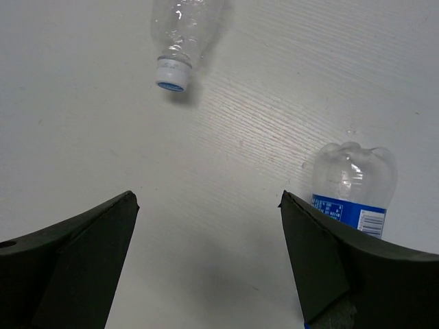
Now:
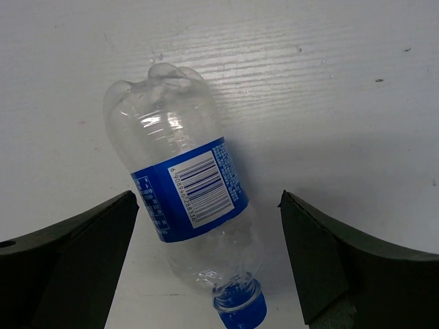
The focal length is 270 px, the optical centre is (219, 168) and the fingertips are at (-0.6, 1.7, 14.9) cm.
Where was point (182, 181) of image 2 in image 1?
[364, 222]
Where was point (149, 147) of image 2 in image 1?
[352, 191]
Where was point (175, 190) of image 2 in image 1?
[356, 225]
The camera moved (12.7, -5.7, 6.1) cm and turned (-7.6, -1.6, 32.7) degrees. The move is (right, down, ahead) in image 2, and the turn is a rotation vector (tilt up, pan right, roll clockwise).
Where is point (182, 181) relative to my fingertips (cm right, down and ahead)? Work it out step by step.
In image 1: (364, 222)
Lens distortion: small
Without the rotation = (364, 222) rotated by (7.6, 1.6, -32.7) degrees = (370, 98)
Parallax in x = 370 - 182 = 188 px
Pixels from centre = 370 - 219 = 151 px
Depth = (focal length · move right - pixels from centre · move ahead) / parallax = (270 · 12.7 - 151 · 6.1) / 188 = (3429 - 921.1) / 188 = 2507.9 / 188 = 13.3 cm
Right of the camera = (x - centre x) · depth / focal length = (182 - 219) · 13.3 / 270 = -1.8 cm
Down from the camera = (y - centre y) · depth / focal length = (181 - 168) · 13.3 / 270 = 0.6 cm
From the fingertips = (right, down, depth) - fingertips = (-1.8, 0.6, 13.3) - (-0.6, 1.7, 14.9) = (-1.2, -1.1, -1.6) cm
Would closing now pinch that exact spot? no
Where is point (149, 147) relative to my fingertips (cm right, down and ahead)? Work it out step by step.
In image 1: (352, 191)
Lens distortion: small
Without the rotation = (352, 191) rotated by (7.6, 1.6, -32.7) degrees = (344, 77)
Parallax in x = 344 - 149 = 195 px
Pixels from centre = 344 - 219 = 125 px
Depth = (focal length · move right - pixels from centre · move ahead) / parallax = (270 · 12.7 - 125 · 6.1) / 195 = (3429 - 762.5) / 195 = 2666.5 / 195 = 13.7 cm
Right of the camera = (x - centre x) · depth / focal length = (149 - 219) · 13.7 / 270 = -3.6 cm
Down from the camera = (y - centre y) · depth / focal length = (147 - 168) · 13.7 / 270 = -1.1 cm
From the fingertips = (right, down, depth) - fingertips = (-3.6, -1.1, 13.7) - (-0.6, 1.7, 14.9) = (-3.0, -2.8, -1.2) cm
Would closing now pinch that exact spot? no
